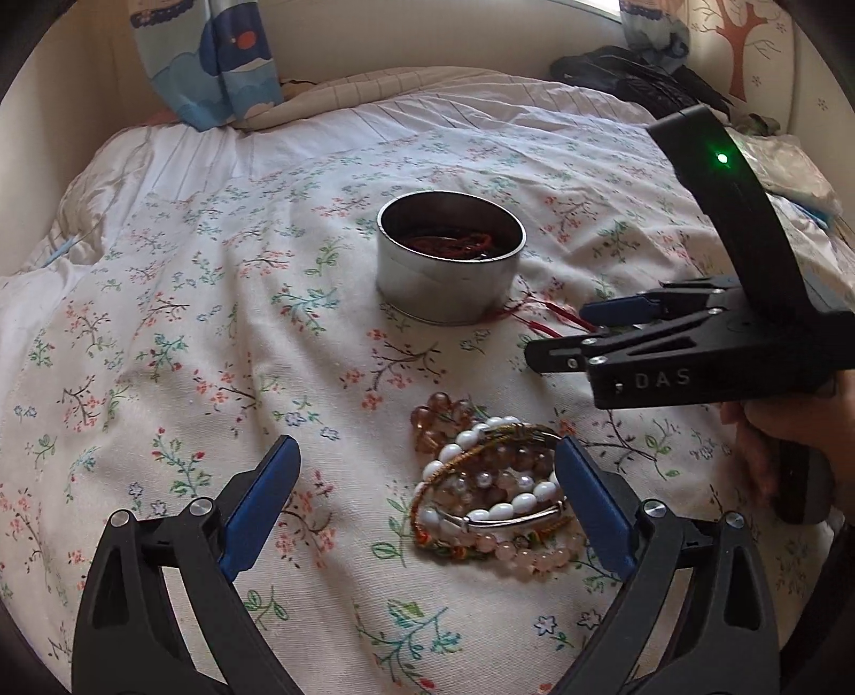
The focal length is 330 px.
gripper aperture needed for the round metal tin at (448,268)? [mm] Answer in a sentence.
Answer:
A gripper closing on the round metal tin at (448,268) needs an opening of about 87 mm.
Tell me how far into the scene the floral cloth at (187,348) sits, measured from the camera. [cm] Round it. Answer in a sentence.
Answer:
Measured from the camera, the floral cloth at (187,348) is 19 cm away.
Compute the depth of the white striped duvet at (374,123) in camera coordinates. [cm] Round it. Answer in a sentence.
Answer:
The distance from the camera to the white striped duvet at (374,123) is 53 cm.
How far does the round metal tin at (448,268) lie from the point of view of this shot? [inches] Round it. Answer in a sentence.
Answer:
The range from the camera to the round metal tin at (448,268) is 7 in.
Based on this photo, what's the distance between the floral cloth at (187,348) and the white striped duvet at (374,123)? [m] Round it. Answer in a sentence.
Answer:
Measured point to point, the floral cloth at (187,348) and the white striped duvet at (374,123) are 0.55 m apart.
